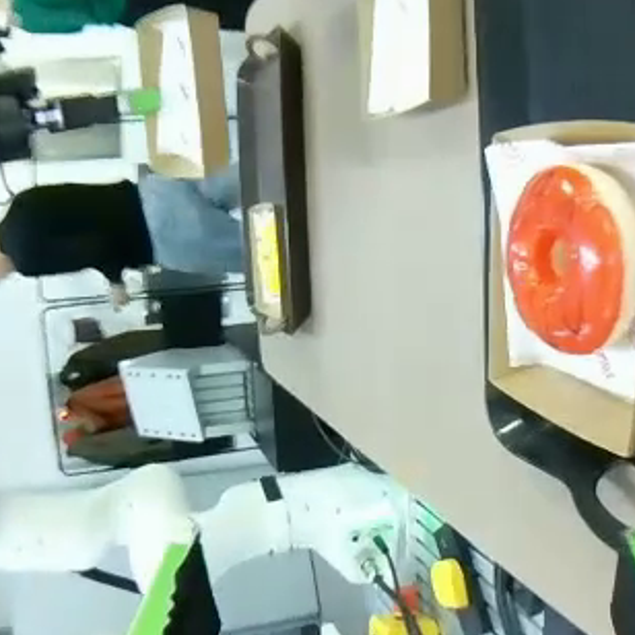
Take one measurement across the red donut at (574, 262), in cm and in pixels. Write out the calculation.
Real span ≈ 8.9 cm
Edges: (576, 165), (576, 353)
Apparent span = 353 − 165 = 188 px
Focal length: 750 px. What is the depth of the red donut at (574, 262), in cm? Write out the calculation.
Depth = focal length × real span / apparent span = 750 × 8.9 / 188 = 35.5 cm
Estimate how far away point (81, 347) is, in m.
3.79
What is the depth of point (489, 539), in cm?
53.5
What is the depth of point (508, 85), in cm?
41.9
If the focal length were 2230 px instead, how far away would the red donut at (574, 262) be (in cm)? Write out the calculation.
Depth = focal length × real span / apparent span = 2230 × 8.9 / 188 = 105.6 cm
